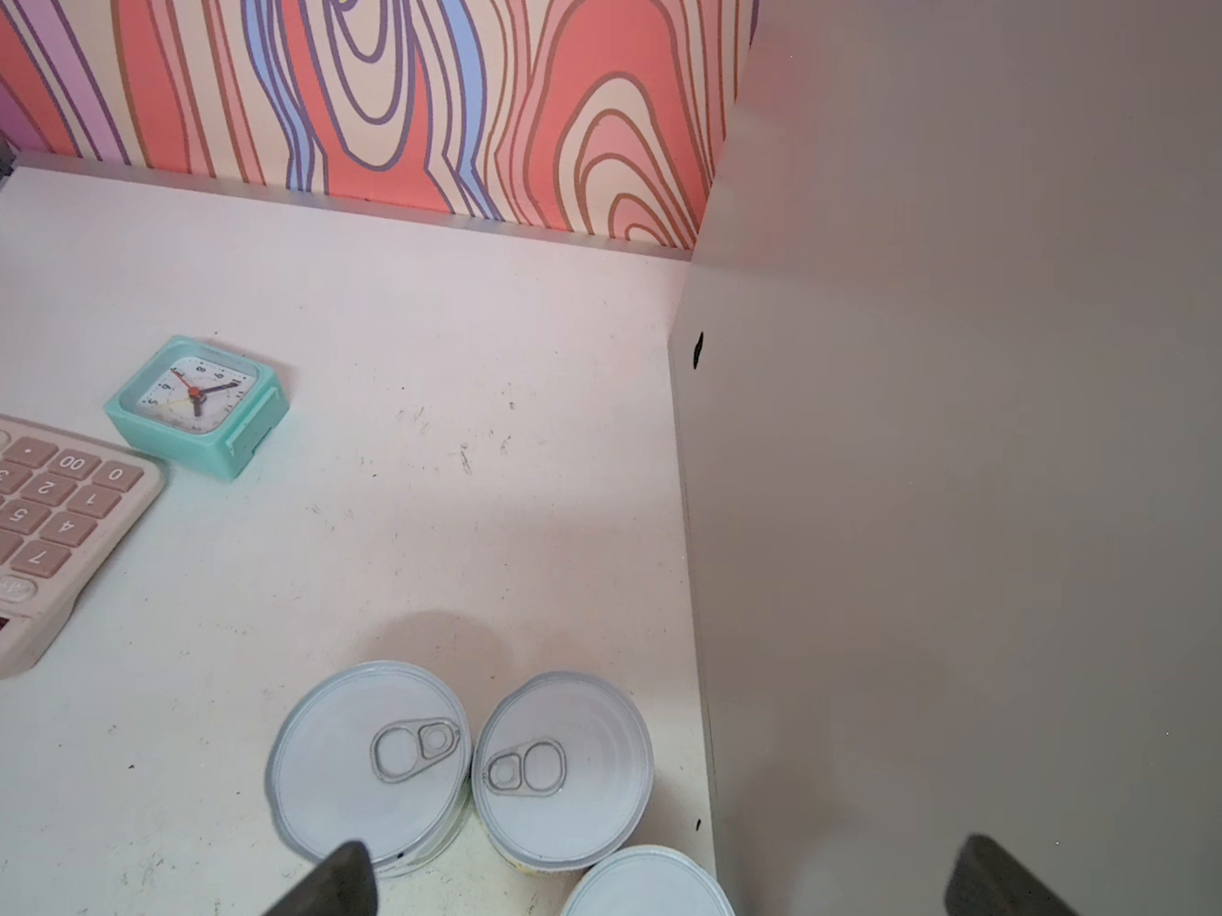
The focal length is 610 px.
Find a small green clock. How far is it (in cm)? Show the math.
Position in the image: (200, 404)
Edges: (177, 461), (218, 349)
Size in pixels = sqrt((218 - 177)**2 + (461 - 349)**2) = 119 px
True size ~ 6.5 cm
Distance = focal length * true size / size in pixels = 610 * 6.5 / 119 = 33.3 cm
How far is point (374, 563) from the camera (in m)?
0.340
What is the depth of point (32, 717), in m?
0.273
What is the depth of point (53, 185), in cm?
41.6
